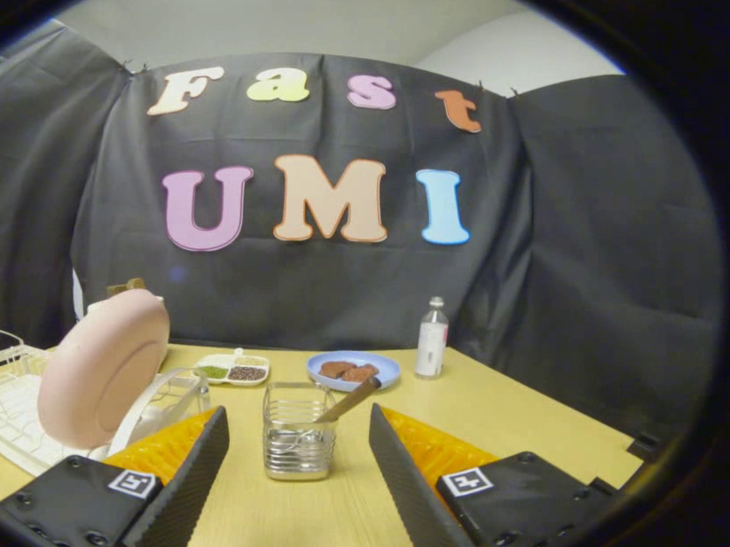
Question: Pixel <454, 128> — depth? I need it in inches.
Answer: That's 41.1 inches.

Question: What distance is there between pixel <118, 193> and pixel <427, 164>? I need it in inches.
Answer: Best guess: 43.7 inches.

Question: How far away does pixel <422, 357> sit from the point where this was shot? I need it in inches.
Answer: Around 25.1 inches.

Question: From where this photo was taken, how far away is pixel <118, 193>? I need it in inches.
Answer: Its depth is about 27.1 inches.

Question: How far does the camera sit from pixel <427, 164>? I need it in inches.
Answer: 39.8 inches, roughly.

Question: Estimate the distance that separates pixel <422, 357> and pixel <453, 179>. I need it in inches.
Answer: Roughly 30.6 inches in a straight line.

